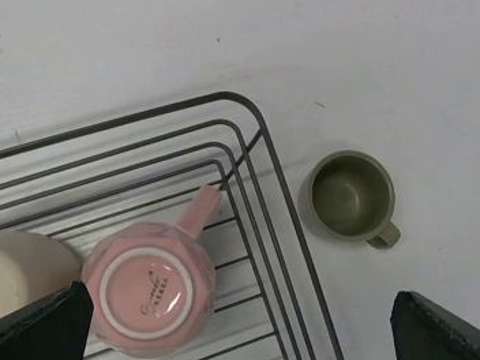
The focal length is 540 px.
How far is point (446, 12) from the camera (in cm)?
46.7
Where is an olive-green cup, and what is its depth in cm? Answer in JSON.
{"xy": [347, 195], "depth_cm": 42.9}
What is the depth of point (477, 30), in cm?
47.0
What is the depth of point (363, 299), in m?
0.434
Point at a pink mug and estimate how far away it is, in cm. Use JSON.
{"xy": [146, 274], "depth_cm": 27.7}
